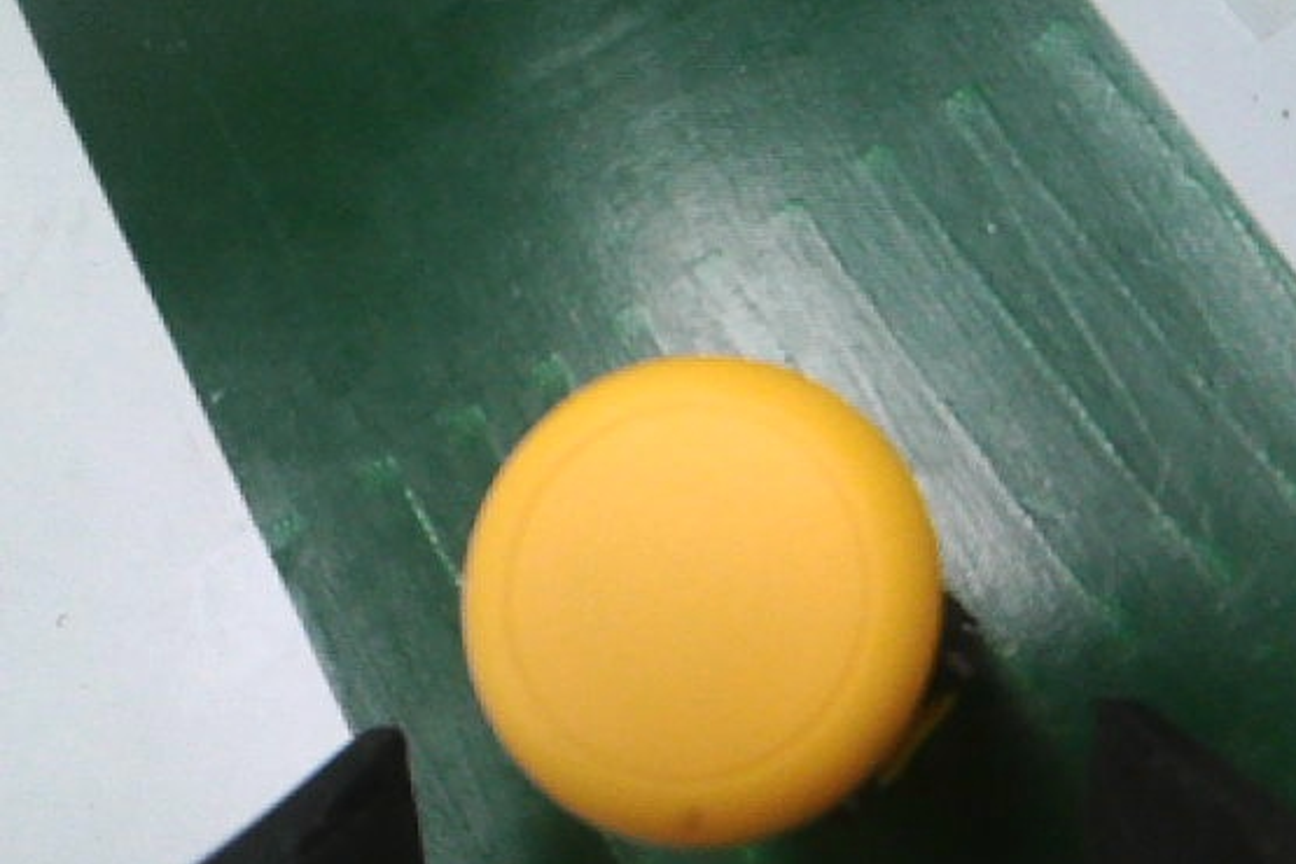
the yellow button camera depth = 3.9 inches.
required jaw opening for the yellow button = 1.7 inches.
